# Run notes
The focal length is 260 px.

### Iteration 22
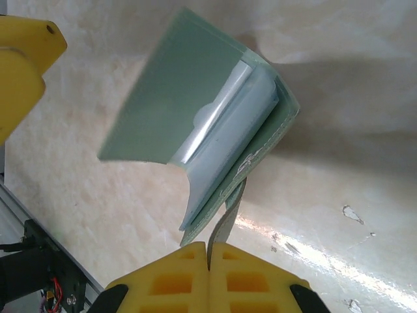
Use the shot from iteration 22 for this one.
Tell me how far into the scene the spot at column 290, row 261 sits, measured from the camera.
Maybe 6.5 inches.

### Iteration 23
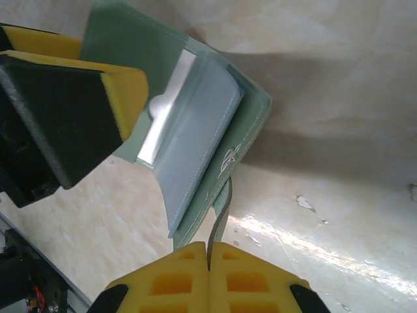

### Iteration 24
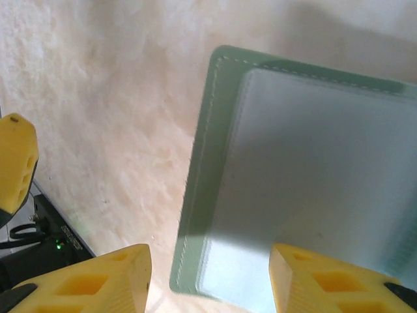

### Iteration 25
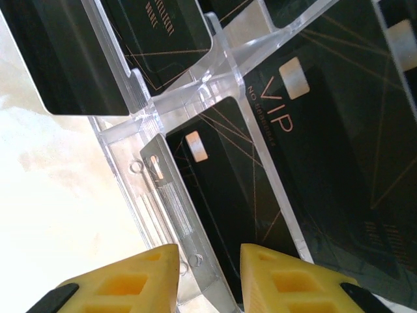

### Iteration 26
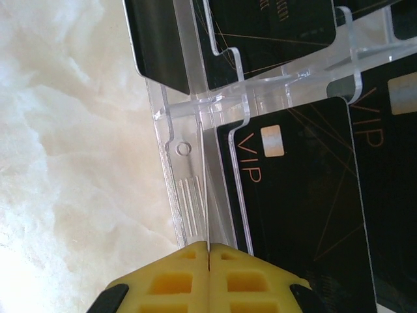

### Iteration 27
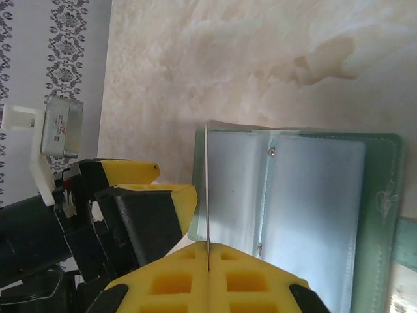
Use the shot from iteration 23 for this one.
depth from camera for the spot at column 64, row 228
The depth is 12.6 inches.
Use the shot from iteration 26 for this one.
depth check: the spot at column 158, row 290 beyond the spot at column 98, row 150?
No.
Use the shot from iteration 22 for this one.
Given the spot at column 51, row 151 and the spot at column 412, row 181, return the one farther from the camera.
The spot at column 51, row 151, I'd say.
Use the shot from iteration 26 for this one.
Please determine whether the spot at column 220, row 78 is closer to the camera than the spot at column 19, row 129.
Yes.
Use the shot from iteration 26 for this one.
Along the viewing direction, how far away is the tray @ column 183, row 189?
Close to 5.3 inches.
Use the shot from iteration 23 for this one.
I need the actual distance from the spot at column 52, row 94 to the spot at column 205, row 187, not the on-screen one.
I get 3.1 inches.
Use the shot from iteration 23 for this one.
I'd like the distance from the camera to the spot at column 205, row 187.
Somewhere near 5.2 inches.
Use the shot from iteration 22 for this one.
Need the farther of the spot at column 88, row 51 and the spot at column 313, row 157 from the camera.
It would be the spot at column 88, row 51.
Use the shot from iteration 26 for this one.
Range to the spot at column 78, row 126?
Approximately 4.9 inches.
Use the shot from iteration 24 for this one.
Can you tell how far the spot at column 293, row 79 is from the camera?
3.2 inches, roughly.
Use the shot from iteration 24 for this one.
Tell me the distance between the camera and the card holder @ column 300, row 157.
Around 3.3 inches.
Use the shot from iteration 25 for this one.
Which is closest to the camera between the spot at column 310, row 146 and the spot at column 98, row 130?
That's the spot at column 310, row 146.
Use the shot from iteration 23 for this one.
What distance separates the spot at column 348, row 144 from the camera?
Roughly 5.0 inches.
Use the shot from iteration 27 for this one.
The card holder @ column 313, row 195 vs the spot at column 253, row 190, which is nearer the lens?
The card holder @ column 313, row 195 is in front.
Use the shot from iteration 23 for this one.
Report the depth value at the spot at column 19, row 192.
Estimated at 4.4 inches.
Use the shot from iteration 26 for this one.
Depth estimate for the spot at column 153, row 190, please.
The depth is 5.2 inches.
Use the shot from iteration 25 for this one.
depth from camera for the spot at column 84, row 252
It's roughly 5.3 inches from the lens.
